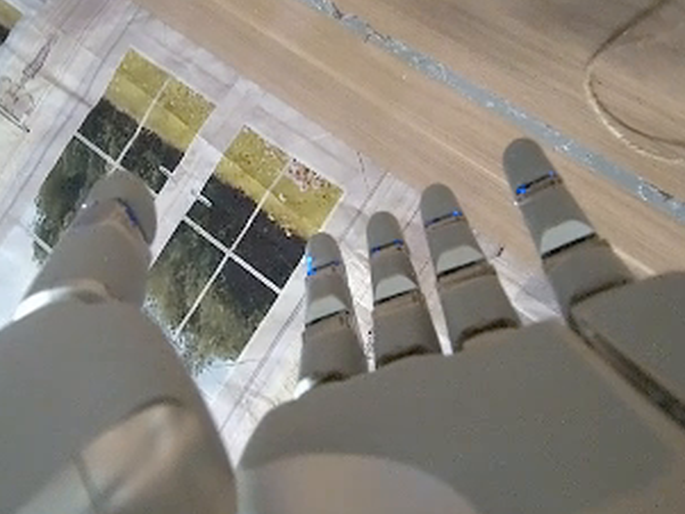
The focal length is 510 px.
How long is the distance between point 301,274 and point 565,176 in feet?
1.014

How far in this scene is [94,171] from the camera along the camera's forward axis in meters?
0.615

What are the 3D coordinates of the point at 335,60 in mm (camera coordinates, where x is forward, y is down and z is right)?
(376, -136, -6)

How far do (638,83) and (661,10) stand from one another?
3.9 centimetres

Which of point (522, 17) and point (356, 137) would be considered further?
point (356, 137)

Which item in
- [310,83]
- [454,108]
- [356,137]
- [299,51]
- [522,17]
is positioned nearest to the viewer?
[522,17]

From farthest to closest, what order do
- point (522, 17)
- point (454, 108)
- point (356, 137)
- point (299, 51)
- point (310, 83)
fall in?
point (356, 137), point (310, 83), point (299, 51), point (454, 108), point (522, 17)

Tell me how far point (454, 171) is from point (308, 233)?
7.63 inches

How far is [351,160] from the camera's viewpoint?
1.882 feet

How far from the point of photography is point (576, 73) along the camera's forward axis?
0.731 ft

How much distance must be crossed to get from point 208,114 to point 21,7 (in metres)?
0.348

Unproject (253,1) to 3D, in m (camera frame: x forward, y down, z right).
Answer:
(0.376, -0.180, -0.069)

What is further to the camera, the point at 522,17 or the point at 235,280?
the point at 235,280

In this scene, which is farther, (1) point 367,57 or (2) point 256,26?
(2) point 256,26

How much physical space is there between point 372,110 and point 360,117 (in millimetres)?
35

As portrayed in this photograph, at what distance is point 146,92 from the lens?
2.042 feet

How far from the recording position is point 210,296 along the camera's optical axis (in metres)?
0.567

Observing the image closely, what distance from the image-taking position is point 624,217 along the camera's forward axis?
1.029 ft

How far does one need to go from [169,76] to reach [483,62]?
482mm

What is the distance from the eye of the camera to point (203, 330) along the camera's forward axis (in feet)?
1.839

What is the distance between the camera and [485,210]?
1.529 ft

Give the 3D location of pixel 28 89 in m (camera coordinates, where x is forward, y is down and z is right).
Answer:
(0.651, -0.211, -0.432)

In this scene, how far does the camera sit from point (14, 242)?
617 millimetres
